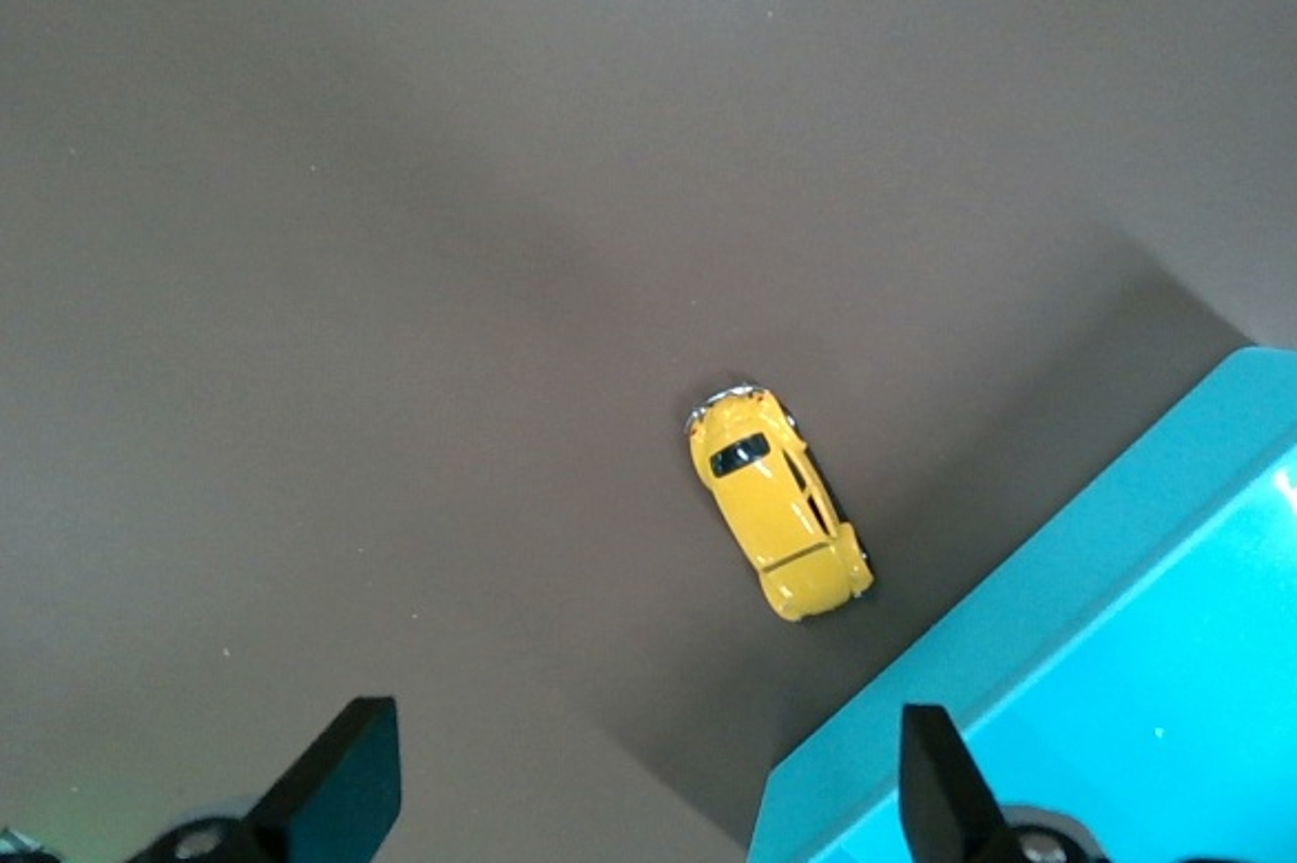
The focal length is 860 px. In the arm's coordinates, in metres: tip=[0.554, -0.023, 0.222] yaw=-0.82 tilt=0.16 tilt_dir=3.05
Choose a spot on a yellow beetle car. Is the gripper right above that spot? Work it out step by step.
Yellow beetle car: at (775, 507)
Where the gripper would land: (740, 448)
Error right in the picture ≈ 0.015 m
Error up in the picture ≈ -0.024 m
Picture right, in the arm's axes = (cos(yaw), sin(yaw)) = (cos(-0.82), sin(-0.82)) = (0.682, -0.731)
Picture up, in the arm's axes = (-sin(yaw), cos(yaw)) = (0.731, 0.682)
Move = error right · picture right + error up · picture up = 0.015 · (0.682, -0.731) + (-0.024) · (0.731, 0.682) = (-0.007, -0.027) m
New position = tip + move = (0.554, -0.023) + (-0.007, -0.027) = (0.547, -0.050) m
Distance to move = √((-0.007)² + (-0.027)²) = 0.028 m
Lined up (within 0.02 m)? 0.028 ≥ 0.02, so no
